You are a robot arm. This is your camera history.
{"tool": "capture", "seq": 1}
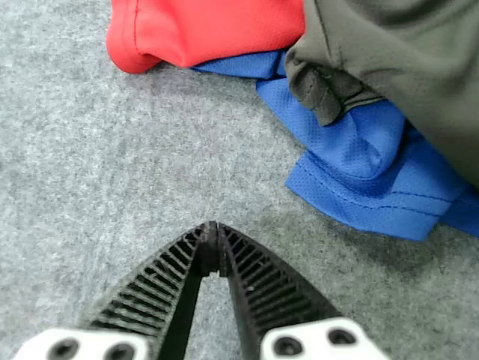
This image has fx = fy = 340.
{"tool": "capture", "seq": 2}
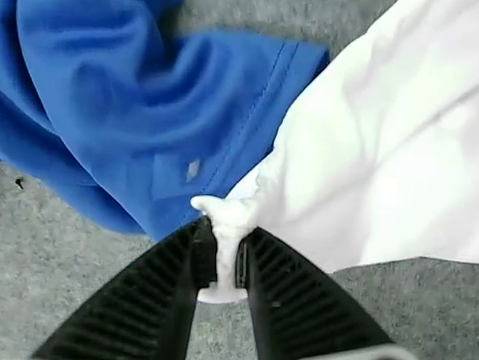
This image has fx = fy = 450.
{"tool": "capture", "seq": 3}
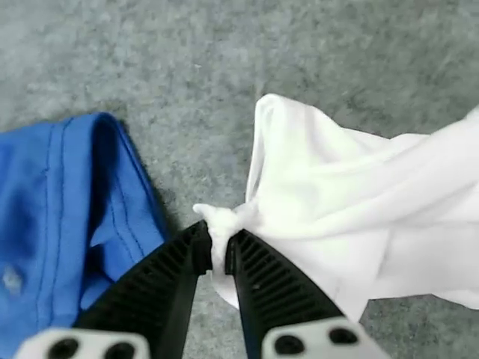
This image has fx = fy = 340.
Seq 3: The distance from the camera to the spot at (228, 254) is 13 cm.
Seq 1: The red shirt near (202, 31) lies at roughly 14 cm from the camera.
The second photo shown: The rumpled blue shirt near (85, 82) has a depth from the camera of 17 cm.
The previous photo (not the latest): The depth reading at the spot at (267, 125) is 20 cm.
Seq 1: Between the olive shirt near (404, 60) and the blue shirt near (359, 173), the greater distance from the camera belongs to the blue shirt.
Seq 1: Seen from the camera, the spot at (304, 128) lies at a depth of 13 cm.
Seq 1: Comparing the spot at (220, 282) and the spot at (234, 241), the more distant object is the spot at (220, 282).
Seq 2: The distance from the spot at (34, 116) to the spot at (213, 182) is 8 cm.
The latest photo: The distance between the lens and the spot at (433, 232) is 14 cm.
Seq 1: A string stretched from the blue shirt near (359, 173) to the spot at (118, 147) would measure 11 cm.
